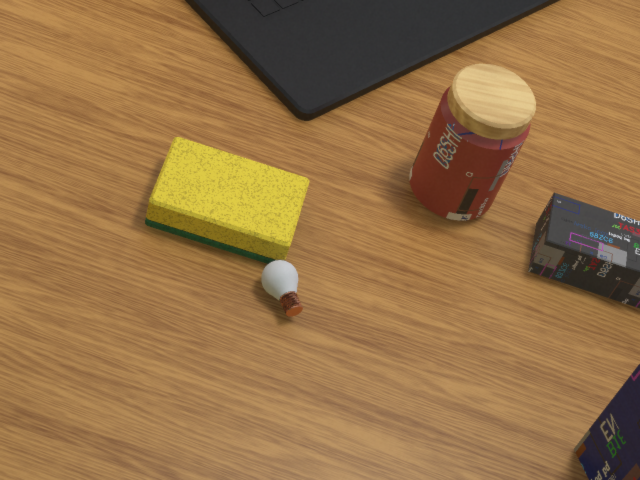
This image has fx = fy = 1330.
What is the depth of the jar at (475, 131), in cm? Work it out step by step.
Physical size ≈ 11.2 cm
Opposite edges: (435, 213), (507, 69)
Size in the image = √((507 - 435)² + (213 - 69)²) = 161 px
Distance = focal length × physical size / size in the image = 1330 × 11.2 / 161 = 92.5 cm
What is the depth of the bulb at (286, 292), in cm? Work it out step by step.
Physical size ≈ 3.7 cm
Opposite edges: (271, 262), (297, 314)
Size in the image = √((297 - 271)² + (314 - 262)²) = 58 px
Distance = focal length × physical size / size in the image = 1330 × 3.7 / 58 = 84.8 cm
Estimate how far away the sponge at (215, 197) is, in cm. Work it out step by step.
Physical size ≈ 9.5 cm
Opposite edges: (157, 179), (296, 223)
Size in the image = √((296 - 157)² + (223 - 179)²) = 146 px
Distance = focal length × physical size / size in the image = 1330 × 9.5 / 146 = 86.5 cm
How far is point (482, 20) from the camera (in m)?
1.062
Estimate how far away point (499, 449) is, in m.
0.834
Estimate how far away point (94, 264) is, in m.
0.850
